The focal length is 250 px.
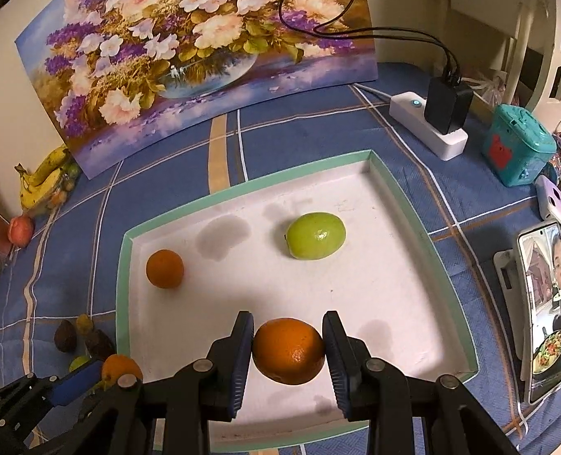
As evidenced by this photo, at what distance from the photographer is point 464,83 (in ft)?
0.635

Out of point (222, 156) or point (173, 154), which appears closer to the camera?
point (222, 156)

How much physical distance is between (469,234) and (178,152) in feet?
1.300

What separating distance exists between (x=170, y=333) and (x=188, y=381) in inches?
6.85

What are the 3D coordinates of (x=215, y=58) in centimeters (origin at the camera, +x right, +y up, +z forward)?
(-10.0, 26.4, 31.7)

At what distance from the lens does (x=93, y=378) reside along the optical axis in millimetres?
125

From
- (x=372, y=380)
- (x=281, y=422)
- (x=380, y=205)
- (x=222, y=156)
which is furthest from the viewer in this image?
(x=222, y=156)

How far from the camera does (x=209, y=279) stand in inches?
9.10

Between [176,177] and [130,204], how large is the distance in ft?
0.266

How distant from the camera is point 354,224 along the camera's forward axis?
23.1 cm

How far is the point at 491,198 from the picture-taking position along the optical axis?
0.213 metres

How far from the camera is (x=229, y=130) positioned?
1.149 feet

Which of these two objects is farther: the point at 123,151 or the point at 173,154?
the point at 123,151

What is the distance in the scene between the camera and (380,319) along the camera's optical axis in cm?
18.2

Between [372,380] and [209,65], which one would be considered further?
[209,65]

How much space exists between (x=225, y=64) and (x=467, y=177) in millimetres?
370

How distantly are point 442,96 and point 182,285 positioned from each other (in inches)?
13.51

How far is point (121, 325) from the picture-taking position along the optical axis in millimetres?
198

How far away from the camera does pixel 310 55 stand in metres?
0.332

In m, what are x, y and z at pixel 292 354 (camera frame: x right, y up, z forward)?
(0.005, -0.052, 0.094)

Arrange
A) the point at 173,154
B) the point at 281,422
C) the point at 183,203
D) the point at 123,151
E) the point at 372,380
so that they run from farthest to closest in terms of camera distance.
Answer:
1. the point at 123,151
2. the point at 173,154
3. the point at 183,203
4. the point at 281,422
5. the point at 372,380

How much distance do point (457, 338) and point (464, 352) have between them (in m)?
0.013

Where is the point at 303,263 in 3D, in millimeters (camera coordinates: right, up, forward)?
(20, -32, 221)
